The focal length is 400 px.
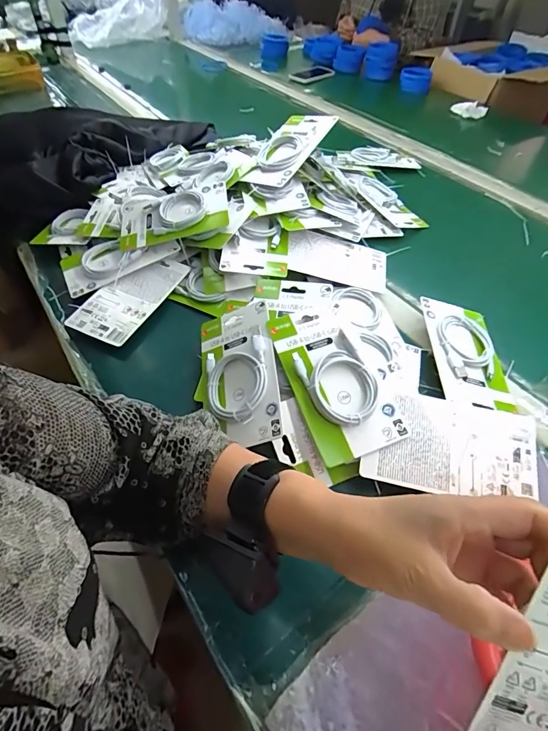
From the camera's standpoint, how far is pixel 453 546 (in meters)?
0.234

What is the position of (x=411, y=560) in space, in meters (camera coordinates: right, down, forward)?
(0.073, 0.104, 0.230)

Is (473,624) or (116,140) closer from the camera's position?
(473,624)

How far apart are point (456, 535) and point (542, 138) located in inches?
54.05

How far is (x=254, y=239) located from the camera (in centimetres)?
61.2

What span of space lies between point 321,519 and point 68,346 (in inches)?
17.70

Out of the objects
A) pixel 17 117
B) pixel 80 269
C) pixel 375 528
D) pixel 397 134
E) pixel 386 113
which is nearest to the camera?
pixel 375 528

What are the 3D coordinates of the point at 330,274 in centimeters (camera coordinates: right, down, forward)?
(8.8, -14.4, 61.8)

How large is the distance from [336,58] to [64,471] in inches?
63.82

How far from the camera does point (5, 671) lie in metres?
0.182

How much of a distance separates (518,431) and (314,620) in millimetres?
286

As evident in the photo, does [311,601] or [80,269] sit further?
[80,269]

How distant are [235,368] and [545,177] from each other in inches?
55.59

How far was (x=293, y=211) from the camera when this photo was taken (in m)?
0.616

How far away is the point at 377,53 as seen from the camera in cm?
126.6

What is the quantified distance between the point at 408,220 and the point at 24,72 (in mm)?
1385

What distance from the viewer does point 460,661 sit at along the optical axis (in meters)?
0.357

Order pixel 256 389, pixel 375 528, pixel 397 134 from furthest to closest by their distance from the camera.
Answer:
pixel 397 134 > pixel 256 389 > pixel 375 528

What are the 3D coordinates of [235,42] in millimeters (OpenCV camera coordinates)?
(-166, -1370, 1577)

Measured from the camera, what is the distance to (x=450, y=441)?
0.446 meters

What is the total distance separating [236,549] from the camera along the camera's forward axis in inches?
11.55

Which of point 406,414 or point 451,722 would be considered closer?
point 451,722

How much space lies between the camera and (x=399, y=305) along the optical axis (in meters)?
0.603
